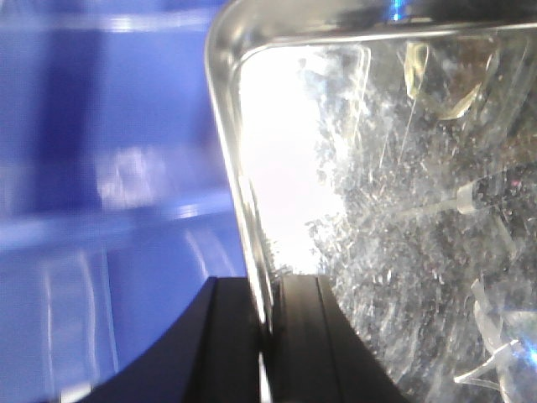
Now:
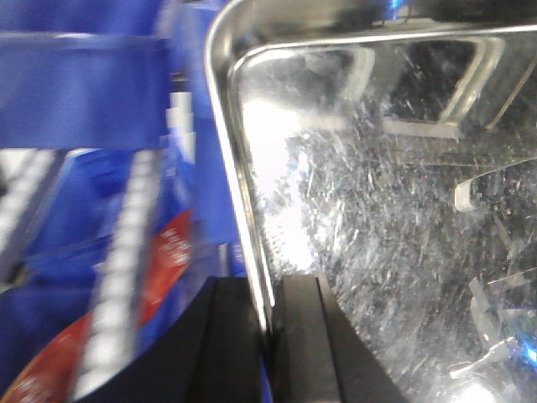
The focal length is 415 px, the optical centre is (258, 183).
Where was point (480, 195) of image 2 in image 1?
[481, 195]
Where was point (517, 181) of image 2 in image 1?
[518, 182]
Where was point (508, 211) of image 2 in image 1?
[510, 212]
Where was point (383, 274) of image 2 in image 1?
[383, 274]
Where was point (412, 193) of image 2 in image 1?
[413, 193]
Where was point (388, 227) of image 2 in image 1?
[388, 227]
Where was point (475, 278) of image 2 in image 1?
[476, 278]
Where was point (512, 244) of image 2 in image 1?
[513, 245]
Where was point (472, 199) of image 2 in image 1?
[473, 199]
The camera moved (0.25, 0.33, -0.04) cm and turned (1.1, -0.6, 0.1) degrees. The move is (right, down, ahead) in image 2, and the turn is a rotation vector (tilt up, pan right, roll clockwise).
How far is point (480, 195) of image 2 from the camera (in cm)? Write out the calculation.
Same point in image 1: (481, 195)
Lens distortion: small
With the camera's turn undone = (481, 195) rotated by (-1.1, 0.6, -0.1) degrees = (487, 203)
Disparity in y = 203 − 195 = 8 px, too small to triangulate
Depth ≈ 18.1 cm
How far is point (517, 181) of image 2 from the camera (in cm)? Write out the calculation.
Same point in image 1: (518, 182)
Lens distortion: small
With the camera's turn undone = (518, 182) rotated by (-1.1, 0.6, -0.1) degrees = (524, 190)
Disparity in y = 190 − 181 = 9 px, too small to triangulate
Depth ≈ 19.0 cm
